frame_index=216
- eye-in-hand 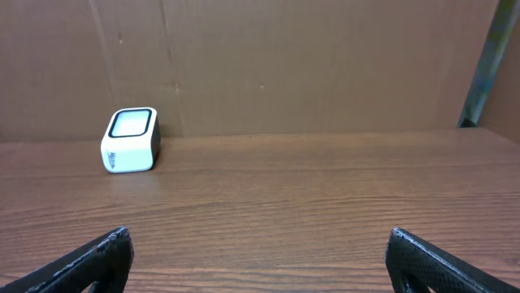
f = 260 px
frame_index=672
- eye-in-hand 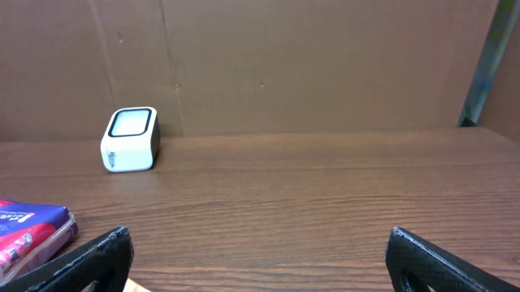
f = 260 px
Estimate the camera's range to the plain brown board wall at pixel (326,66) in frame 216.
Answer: 58cm
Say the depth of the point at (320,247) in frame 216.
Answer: 32cm
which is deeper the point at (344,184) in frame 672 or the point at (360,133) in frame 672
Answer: the point at (360,133) in frame 672
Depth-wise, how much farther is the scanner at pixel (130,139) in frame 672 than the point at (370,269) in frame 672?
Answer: 19cm
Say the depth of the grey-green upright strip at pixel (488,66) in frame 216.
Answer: 59cm
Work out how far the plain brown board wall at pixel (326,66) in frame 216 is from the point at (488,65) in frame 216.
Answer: 37cm
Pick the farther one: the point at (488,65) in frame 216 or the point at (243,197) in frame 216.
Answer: the point at (488,65) in frame 216
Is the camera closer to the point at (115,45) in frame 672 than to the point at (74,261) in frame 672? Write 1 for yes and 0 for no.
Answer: 0
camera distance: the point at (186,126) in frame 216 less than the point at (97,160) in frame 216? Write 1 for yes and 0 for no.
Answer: 0
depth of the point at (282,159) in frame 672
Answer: 52cm
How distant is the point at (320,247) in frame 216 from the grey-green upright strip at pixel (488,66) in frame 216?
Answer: 60cm
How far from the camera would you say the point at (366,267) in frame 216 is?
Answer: 29cm
